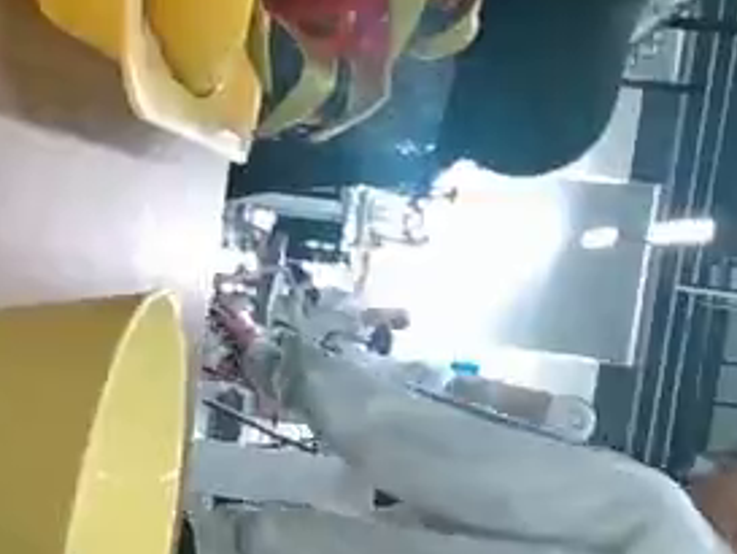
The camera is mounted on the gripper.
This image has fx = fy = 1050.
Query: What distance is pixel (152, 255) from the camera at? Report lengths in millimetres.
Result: around 442 mm
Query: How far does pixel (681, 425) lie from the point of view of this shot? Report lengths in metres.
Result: around 7.032 m
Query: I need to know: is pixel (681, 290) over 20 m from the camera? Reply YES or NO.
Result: NO
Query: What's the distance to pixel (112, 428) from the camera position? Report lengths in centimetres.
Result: around 26.1 cm
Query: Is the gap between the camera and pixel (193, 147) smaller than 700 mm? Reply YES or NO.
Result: YES
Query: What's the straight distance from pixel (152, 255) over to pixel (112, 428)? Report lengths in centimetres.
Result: around 18.9 cm
